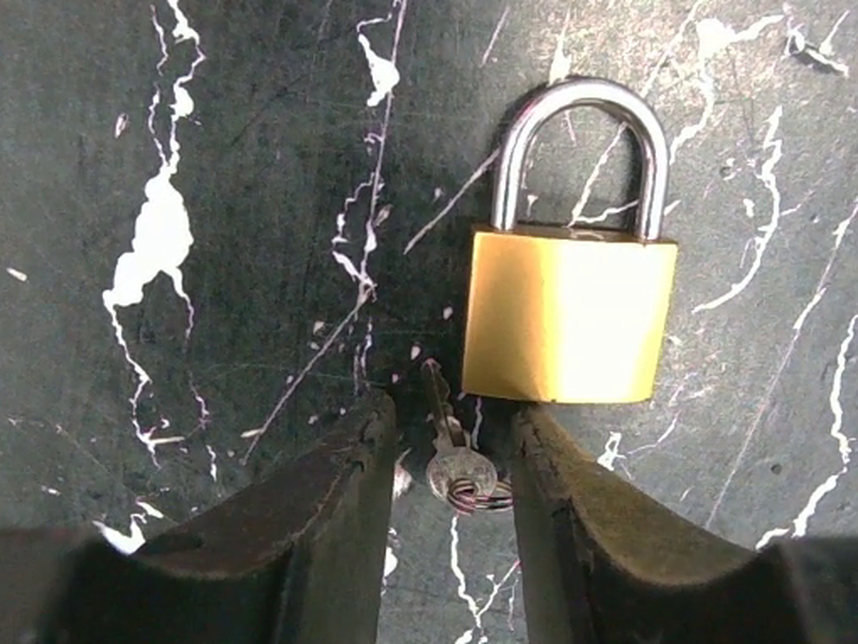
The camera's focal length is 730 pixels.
Query: Could a parallel gripper set to 5cm close around the brass padlock at (570, 284)? Yes or no?
Result: yes
Query: Need the brass padlock at (570, 284)'s length. Measure in centimetres.
Result: 5.7cm
Query: Estimate how far from the lens the steel shackle at (575, 93) is. Measure in centimetres.
Result: 12.3cm
Query: Can you estimate how far the brass padlock at (570, 284) is from the steel shackle at (575, 93), in centimetres?
Result: 3.2cm
